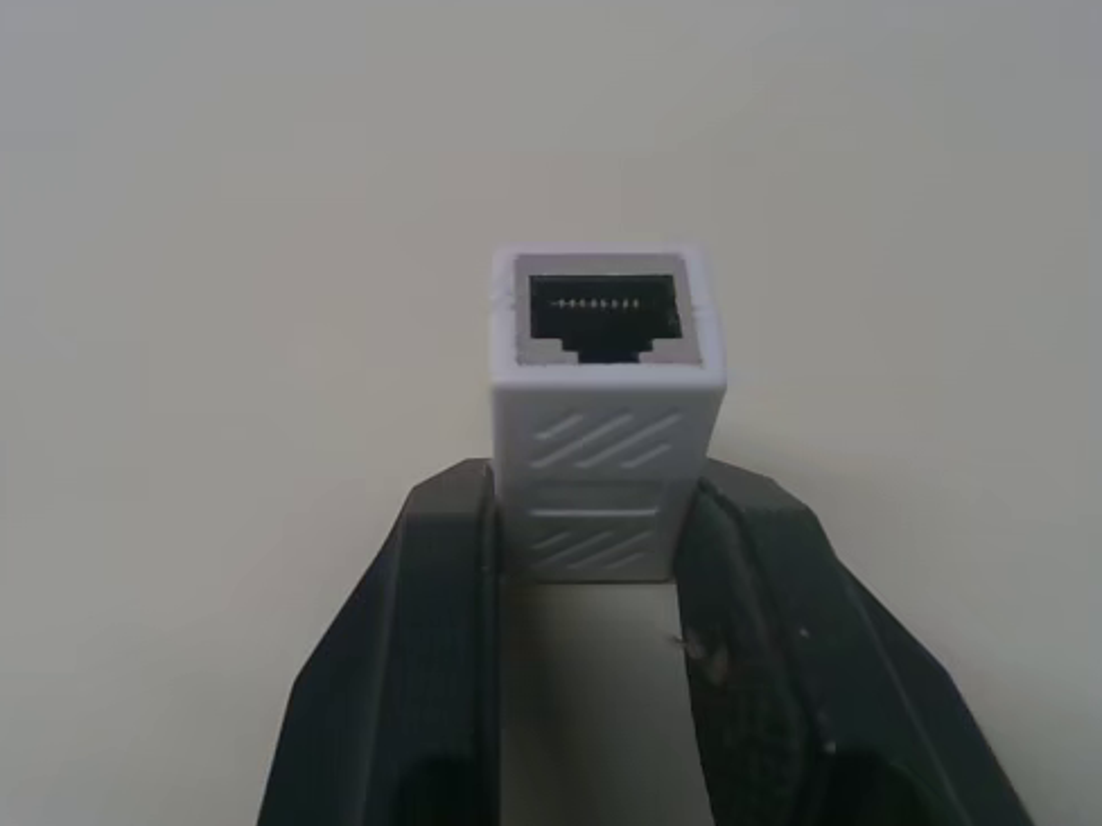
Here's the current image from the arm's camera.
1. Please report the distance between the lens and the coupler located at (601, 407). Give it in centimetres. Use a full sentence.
Seen from the camera, the coupler located at (601, 407) lies at a depth of 7.7 centimetres.
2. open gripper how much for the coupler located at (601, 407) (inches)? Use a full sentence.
Side to side, the width of the coupler located at (601, 407) is about 0.8 inches.
